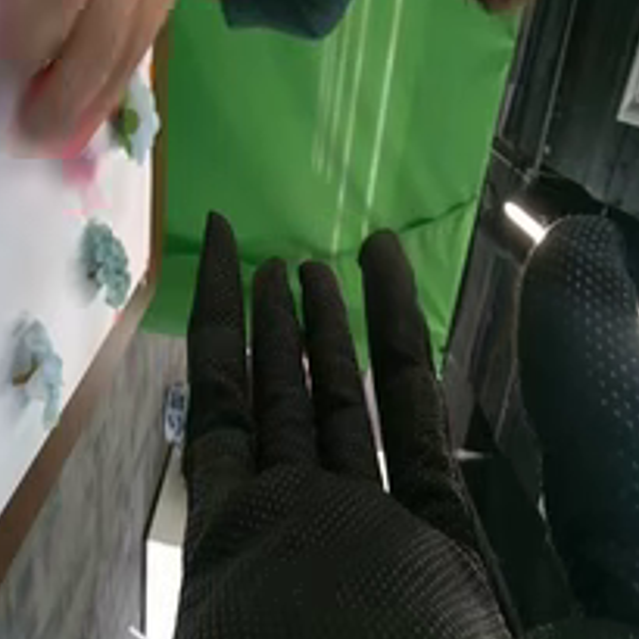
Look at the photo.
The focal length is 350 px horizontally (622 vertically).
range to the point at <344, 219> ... 1493 millimetres
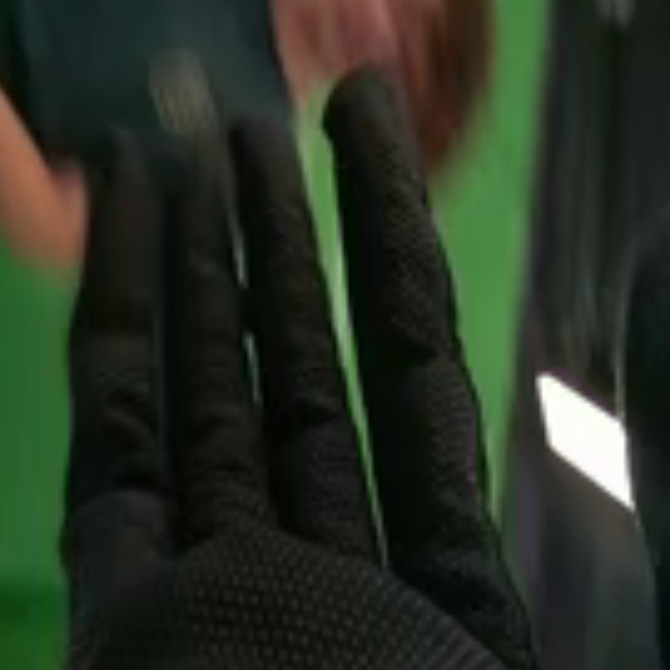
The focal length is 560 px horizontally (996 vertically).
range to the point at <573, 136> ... 2994 millimetres
